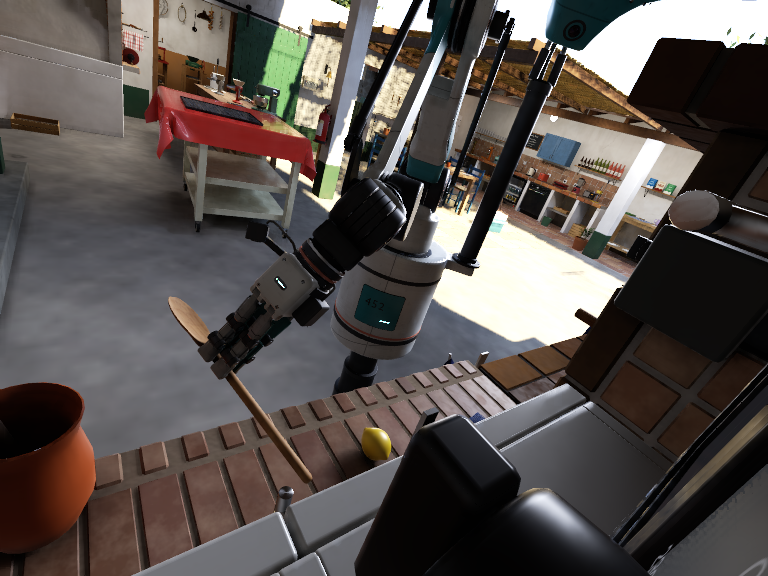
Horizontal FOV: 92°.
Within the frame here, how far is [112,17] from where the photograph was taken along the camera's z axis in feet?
15.221

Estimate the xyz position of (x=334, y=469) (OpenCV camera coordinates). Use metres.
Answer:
(-0.084, 0.308, 0.633)

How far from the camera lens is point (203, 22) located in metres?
9.552

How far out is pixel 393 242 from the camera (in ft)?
3.303

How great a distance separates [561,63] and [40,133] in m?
5.948

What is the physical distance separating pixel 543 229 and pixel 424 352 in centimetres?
696.6

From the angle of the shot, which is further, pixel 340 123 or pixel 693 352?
pixel 340 123

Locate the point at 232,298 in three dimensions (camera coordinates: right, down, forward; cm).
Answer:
(-107.4, 7.4, 264.0)

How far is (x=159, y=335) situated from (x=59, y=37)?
4851 millimetres

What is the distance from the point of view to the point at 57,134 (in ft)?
15.025

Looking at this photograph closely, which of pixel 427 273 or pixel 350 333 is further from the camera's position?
pixel 350 333

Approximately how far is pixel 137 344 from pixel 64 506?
1.872 m

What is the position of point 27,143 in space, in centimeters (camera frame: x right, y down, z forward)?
(-390.6, -158.3, 407.9)

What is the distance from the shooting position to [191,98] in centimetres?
343.5

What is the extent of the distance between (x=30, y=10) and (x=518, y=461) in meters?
6.676

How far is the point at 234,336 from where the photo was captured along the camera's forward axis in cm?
46.7

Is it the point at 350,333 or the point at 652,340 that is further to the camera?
the point at 350,333

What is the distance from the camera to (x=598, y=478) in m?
0.327

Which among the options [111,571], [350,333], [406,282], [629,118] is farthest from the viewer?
[629,118]

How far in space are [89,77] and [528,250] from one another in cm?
679.1

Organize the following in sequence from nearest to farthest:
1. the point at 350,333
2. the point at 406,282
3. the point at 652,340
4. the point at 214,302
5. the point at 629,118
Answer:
1. the point at 652,340
2. the point at 406,282
3. the point at 350,333
4. the point at 214,302
5. the point at 629,118

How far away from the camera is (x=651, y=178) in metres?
7.813

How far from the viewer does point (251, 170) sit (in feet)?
12.623
